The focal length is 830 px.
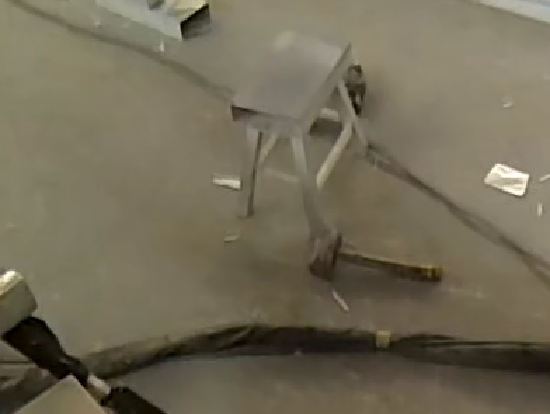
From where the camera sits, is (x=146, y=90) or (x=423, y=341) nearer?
(x=423, y=341)

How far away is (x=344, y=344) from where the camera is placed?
1.532 m

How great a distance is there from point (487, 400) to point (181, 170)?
2.581ft

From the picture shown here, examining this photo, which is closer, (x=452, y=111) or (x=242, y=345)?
(x=242, y=345)

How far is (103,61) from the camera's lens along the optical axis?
222.1 cm

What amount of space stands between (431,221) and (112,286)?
69.9 centimetres

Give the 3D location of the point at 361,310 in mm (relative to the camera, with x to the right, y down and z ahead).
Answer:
(163, 196, 1572)

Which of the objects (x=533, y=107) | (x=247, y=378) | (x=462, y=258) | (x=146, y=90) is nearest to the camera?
(x=247, y=378)

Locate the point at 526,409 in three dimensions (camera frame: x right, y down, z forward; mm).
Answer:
(435, 349, 1434)

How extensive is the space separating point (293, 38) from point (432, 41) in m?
0.328

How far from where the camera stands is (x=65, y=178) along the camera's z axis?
1824 mm

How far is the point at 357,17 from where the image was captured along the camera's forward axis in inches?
74.25

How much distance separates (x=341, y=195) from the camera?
1.714 m

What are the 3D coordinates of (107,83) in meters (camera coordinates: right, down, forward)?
(-0.442, -0.327, 2.211)

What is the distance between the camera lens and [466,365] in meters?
1.493

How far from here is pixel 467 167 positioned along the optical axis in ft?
5.952

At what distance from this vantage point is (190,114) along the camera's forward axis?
2005 millimetres

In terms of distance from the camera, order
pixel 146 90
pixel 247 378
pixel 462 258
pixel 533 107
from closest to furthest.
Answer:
pixel 247 378 → pixel 462 258 → pixel 533 107 → pixel 146 90

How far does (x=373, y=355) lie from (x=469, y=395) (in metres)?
0.181

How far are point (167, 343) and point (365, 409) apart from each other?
0.380 metres

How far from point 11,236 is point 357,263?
0.761 meters

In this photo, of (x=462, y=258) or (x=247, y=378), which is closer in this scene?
(x=247, y=378)

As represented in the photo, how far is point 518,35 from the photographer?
1839 millimetres
